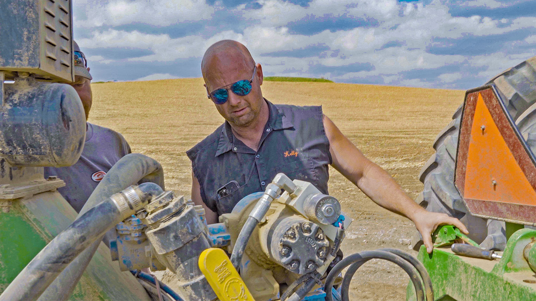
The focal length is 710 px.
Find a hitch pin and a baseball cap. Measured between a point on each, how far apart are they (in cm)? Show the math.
Hitch pin: pixel (474, 252), depth ~ 179.3 cm
Baseball cap: pixel (80, 63), depth ~ 232.3 cm
Gap in the image plane ~ 125.4 cm
Depth gap = 232.3 - 179.3 = 53.0 cm
Total distance = sqrt(gap in the image plane**2 + depth gap**2) = sqrt(125.4**2 + 53.0**2) = 136.1 cm
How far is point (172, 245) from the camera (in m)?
1.419
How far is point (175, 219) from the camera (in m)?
1.415
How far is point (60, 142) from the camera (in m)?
1.452
